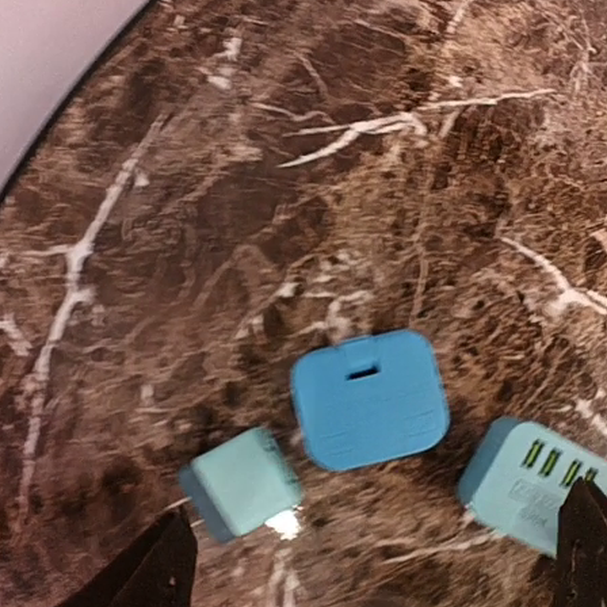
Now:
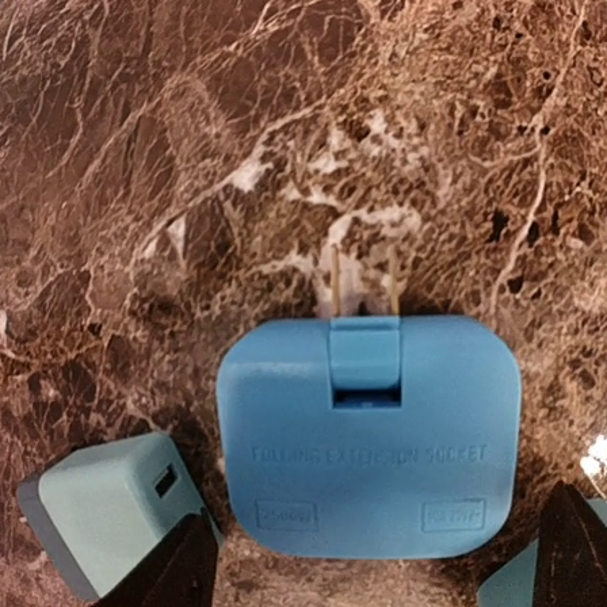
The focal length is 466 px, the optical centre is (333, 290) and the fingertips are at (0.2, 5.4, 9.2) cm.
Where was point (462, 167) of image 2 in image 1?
[385, 266]
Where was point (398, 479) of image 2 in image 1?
[387, 409]
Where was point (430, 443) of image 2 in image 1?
[397, 387]
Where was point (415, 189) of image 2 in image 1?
[365, 281]
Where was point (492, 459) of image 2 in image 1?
[428, 388]
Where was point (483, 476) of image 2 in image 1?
[427, 398]
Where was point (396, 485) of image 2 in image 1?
[387, 413]
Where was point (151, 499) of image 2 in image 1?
[265, 450]
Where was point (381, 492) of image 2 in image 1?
[381, 418]
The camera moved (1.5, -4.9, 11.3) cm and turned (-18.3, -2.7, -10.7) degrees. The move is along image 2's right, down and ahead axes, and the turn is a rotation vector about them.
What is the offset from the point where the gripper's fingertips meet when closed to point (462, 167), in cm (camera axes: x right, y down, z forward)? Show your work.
Same point in image 1: (385, 266)
Lens distortion: too large to triangulate
Depth ~ 10.1 cm
Right of the camera ~ 3.0 cm
Down from the camera ~ -2.8 cm
From the fingertips = (right, down, depth) - fingertips = (3.0, -2.8, 10.1) - (0.2, 5.4, 9.2) = (2.8, -8.2, 0.9) cm
Between the fingers? no
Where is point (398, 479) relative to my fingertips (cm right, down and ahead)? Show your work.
Same point in image 1: (387, 409)
Lens distortion: large, but it has little effect on this depth
Corrected for the turn = (387, 409) rotated by (18.3, 2.7, 10.7) degrees = (399, 268)
Shift in y = 268 - 479 = -211 px
Pixels from centre = 268 - 290 = -22 px
Depth = (focal length * move down - pixels from centre * move ahead) / shift = (466 * (-4.9) - (-22) * 11.3) / (-211) = (-2283.4 - (-248.6)) / (-211) = -2034.8 / (-211) = 9.6 cm
Right of the camera ~ 1.4 cm
Down from the camera ~ 4.2 cm
From the fingertips = (right, down, depth) - fingertips = (1.4, 4.2, 9.6) - (0.2, 5.4, 9.2) = (1.2, -1.2, 0.4) cm
Between the fingers? maybe
